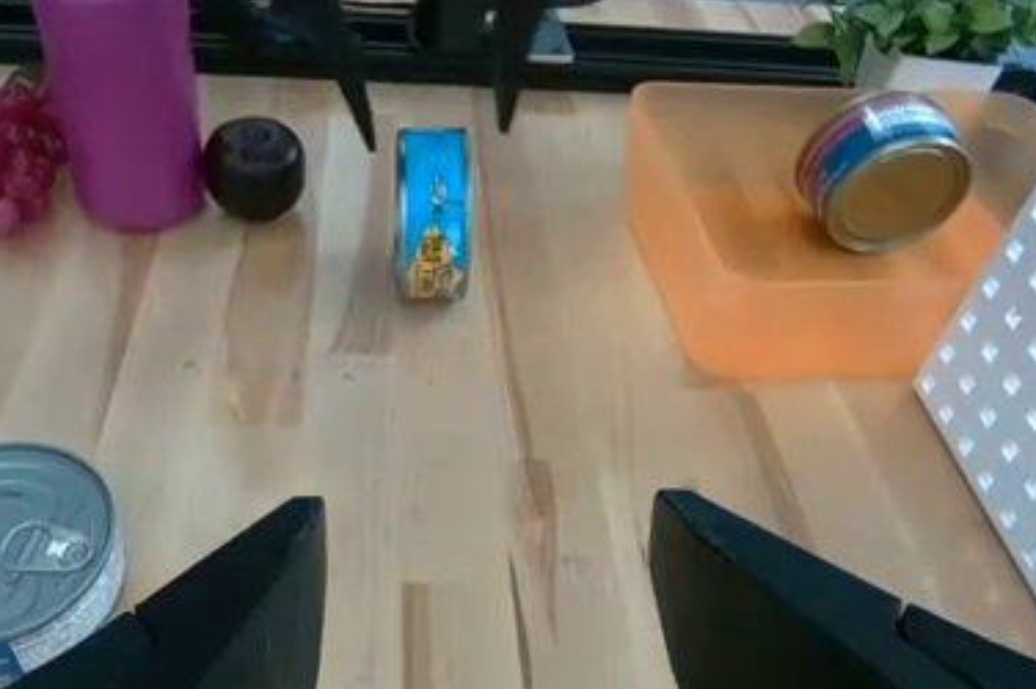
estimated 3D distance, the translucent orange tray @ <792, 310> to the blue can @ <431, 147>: 18.2 centimeters.
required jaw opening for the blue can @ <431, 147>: 3.3 centimeters.
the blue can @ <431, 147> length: 8.0 centimeters.
